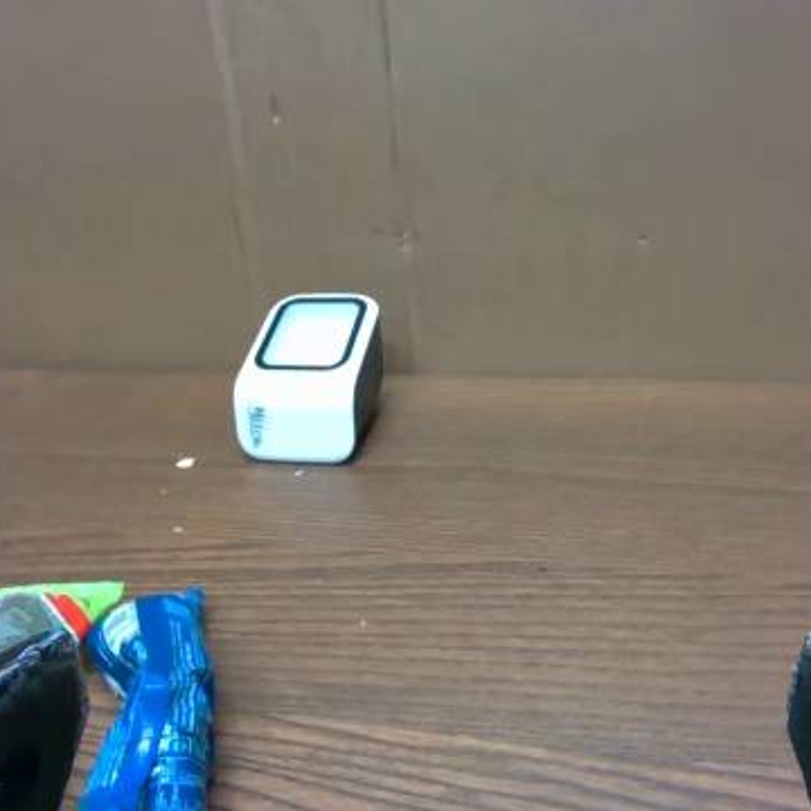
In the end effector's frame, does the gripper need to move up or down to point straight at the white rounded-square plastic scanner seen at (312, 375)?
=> down
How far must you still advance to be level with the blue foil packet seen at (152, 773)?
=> 0.102 metres
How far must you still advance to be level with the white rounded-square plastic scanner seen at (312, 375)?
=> 0.408 metres
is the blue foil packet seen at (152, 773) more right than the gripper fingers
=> no
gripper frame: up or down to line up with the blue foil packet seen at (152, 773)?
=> down
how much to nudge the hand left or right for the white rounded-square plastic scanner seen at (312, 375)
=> left by 0.089 metres
